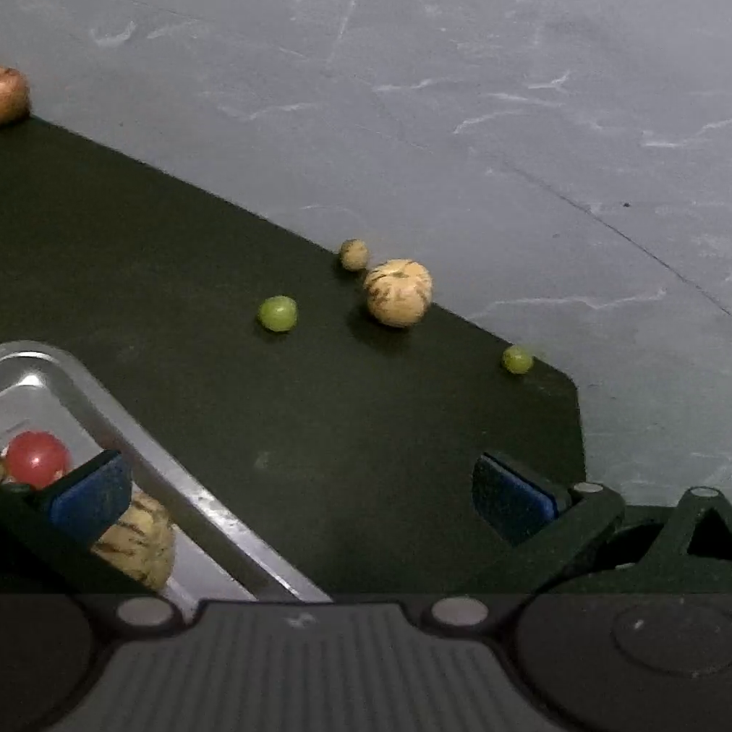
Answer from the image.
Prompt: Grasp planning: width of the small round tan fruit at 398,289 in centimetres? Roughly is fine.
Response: 5

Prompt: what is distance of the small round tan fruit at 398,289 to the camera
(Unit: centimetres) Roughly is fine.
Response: 39

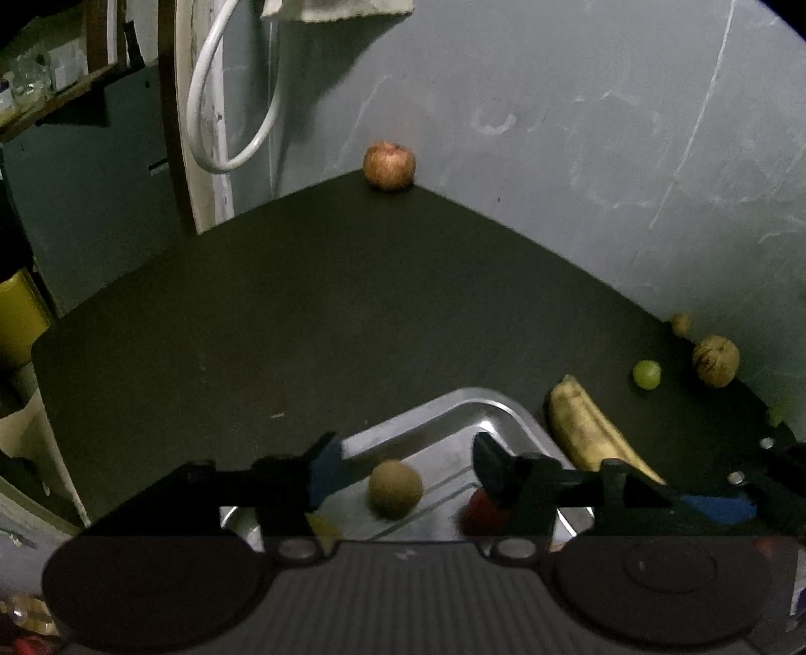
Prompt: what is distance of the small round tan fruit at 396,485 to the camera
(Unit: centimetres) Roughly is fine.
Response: 18

